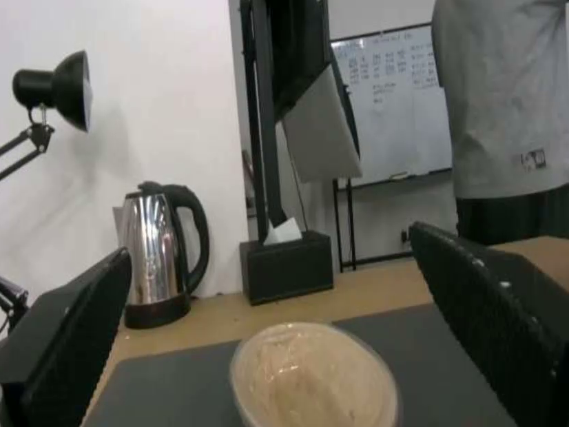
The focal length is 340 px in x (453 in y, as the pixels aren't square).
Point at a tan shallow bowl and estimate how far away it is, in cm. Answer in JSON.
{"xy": [315, 393], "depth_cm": 37.7}
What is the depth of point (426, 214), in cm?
302.6
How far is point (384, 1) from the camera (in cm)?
277.6
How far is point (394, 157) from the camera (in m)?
2.732
